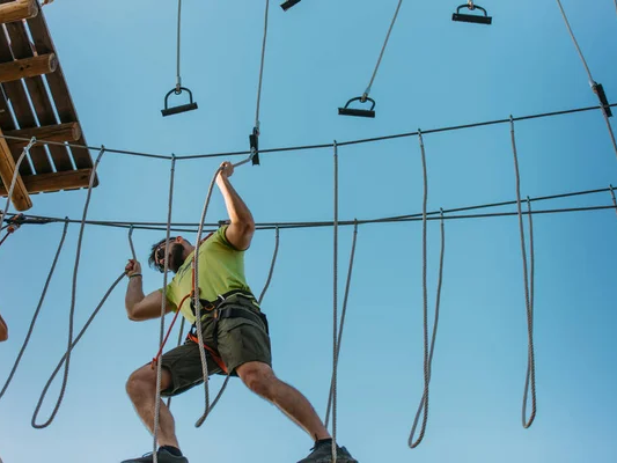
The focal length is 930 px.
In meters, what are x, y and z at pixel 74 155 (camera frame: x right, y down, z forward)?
(-1.40, -0.45, 5.55)

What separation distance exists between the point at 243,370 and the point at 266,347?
17 cm

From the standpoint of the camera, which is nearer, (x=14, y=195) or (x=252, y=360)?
(x=252, y=360)

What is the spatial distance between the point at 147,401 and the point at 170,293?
2.36ft

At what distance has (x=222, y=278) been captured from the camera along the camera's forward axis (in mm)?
3778

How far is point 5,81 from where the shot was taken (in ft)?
16.9

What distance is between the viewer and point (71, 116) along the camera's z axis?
17.4 ft

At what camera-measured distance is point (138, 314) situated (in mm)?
4212

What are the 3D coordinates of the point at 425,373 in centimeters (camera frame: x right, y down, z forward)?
(42, 51, 333)

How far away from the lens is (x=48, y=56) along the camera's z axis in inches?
198

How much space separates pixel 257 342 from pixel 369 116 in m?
1.64

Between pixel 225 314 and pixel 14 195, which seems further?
pixel 14 195

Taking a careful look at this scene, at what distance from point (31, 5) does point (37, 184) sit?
3.99 ft

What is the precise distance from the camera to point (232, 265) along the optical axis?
3871 mm

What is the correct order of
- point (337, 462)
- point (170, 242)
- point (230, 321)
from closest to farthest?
1. point (337, 462)
2. point (230, 321)
3. point (170, 242)

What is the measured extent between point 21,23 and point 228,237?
199 centimetres

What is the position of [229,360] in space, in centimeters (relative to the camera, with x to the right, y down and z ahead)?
(-30, 49, 349)

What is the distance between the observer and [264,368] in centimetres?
340

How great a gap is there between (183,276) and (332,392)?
3.46 ft

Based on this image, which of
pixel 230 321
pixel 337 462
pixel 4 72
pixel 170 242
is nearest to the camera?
pixel 337 462

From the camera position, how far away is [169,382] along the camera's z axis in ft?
11.9

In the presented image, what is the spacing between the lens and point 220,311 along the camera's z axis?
365 cm

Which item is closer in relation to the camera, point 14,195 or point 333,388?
point 333,388
